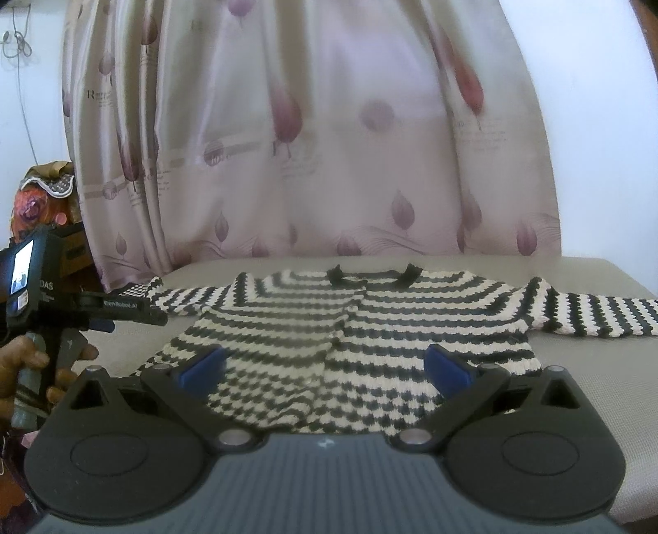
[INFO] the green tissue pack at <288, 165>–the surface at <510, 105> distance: not in view
[INFO] the pale pink curtain at <313, 136> depth: 0.64m
[INFO] viewer distance to the black-and-white striped knit cardigan at <354, 345>: 0.35m
